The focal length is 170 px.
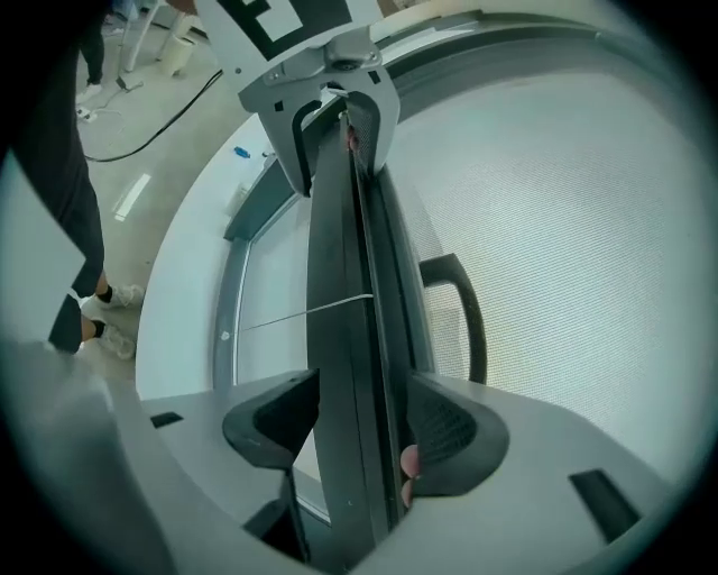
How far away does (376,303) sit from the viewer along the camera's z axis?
0.116 meters

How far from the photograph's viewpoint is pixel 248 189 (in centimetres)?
52.7

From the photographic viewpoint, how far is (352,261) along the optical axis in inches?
5.16

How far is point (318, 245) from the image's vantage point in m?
0.162

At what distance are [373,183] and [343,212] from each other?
37 mm

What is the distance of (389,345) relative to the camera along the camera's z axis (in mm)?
107

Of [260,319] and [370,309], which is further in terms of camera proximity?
[260,319]

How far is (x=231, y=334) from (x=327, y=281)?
25.35 inches

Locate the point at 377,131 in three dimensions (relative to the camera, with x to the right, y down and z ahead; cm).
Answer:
(1.3, -14.5, 12.4)

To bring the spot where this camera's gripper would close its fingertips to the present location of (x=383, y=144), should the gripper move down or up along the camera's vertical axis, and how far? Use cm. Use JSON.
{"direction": "up", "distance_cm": 19.3}

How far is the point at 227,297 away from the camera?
56.5 centimetres

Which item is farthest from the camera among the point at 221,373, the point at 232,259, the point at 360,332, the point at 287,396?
the point at 232,259

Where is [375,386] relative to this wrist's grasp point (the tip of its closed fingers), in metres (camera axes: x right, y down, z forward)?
(0.015, 0.013, -0.002)

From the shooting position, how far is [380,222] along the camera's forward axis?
126 millimetres

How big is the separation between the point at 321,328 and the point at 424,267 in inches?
3.97

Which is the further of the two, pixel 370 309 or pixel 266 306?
pixel 266 306

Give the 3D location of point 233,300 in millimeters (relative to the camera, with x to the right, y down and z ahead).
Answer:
(-515, 47, 581)

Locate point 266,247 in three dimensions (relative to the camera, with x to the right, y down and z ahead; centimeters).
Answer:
(-36.2, -15.4, 57.7)

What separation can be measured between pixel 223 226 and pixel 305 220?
470mm

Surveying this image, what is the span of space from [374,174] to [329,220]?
0.061 metres

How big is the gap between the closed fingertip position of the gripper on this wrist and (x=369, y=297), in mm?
50

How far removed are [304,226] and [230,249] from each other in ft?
1.391

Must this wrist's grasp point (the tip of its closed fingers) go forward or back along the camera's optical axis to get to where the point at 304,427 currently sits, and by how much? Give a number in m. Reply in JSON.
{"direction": "back", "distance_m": 0.036}

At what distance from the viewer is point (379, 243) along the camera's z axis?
124 mm

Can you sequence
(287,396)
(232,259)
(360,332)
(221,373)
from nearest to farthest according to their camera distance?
(287,396), (360,332), (221,373), (232,259)

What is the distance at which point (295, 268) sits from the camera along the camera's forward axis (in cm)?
45.2

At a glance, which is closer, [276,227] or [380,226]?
[380,226]
